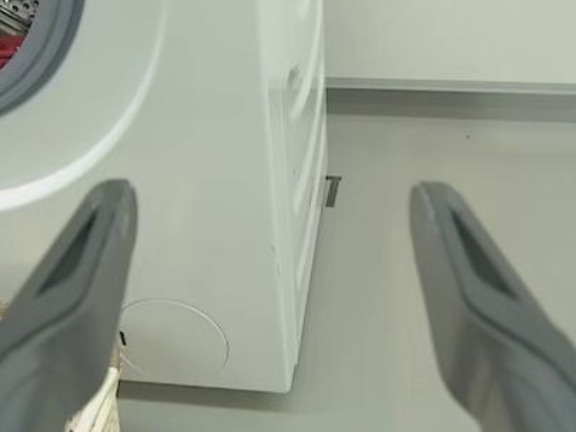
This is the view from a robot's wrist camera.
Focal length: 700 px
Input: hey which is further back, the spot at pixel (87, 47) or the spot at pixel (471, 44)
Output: spot at pixel (471, 44)
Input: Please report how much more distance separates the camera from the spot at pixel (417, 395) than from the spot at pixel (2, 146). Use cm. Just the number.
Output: 15
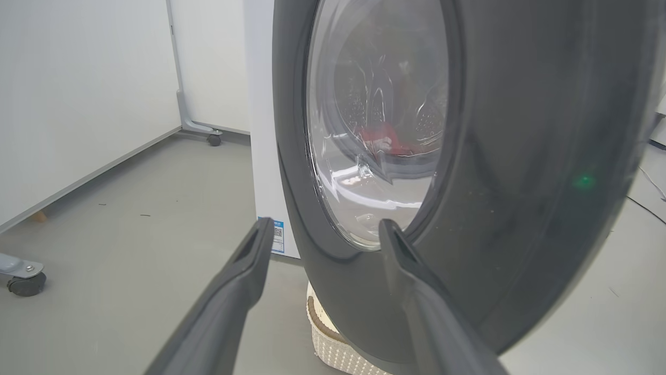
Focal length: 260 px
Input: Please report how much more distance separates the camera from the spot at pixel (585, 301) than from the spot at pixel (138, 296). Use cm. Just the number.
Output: 14
